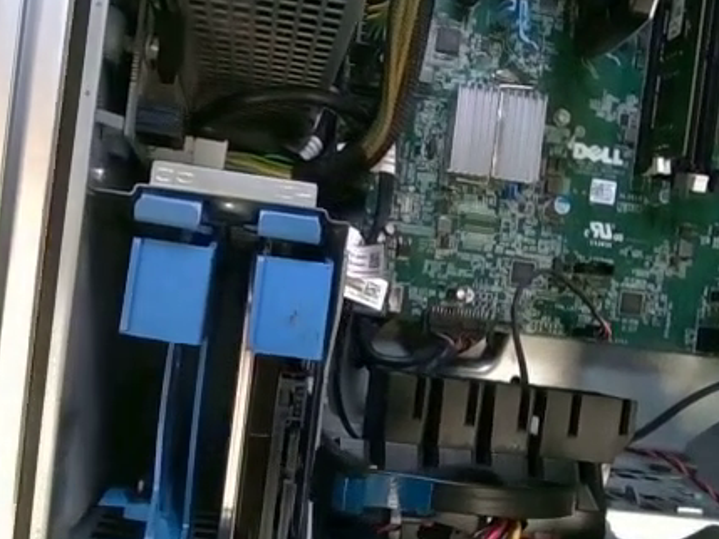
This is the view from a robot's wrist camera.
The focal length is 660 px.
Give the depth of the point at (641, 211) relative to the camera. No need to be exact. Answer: about 14 inches
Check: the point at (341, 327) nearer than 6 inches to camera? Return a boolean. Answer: false
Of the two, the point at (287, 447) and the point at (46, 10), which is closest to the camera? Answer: the point at (287, 447)
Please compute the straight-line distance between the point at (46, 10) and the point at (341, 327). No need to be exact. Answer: about 8 inches
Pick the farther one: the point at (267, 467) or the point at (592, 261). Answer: the point at (592, 261)
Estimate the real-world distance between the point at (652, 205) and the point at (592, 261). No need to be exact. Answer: about 2 inches
